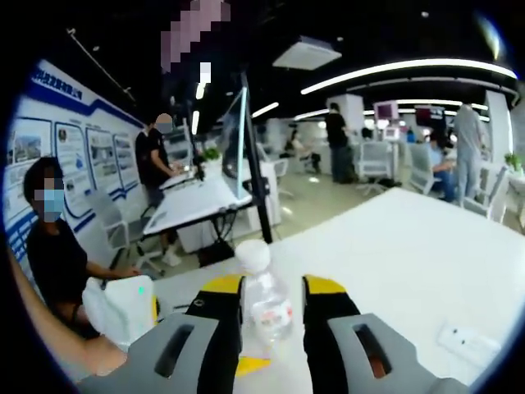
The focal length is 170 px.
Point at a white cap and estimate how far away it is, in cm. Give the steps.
Position in the image: (252, 252)
Endpoints: (240, 262), (268, 248)
Apparent size = √((268 - 240)² + (262 - 248)²) = 31 px
True size ≈ 2.9 cm
Depth = focal length · true size / apparent size = 170 · 2.9 / 31 = 15.9 cm
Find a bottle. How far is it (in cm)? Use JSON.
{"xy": [267, 303], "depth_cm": 15.4}
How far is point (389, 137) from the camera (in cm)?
247.5
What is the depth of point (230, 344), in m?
0.048
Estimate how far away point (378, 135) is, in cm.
269.9
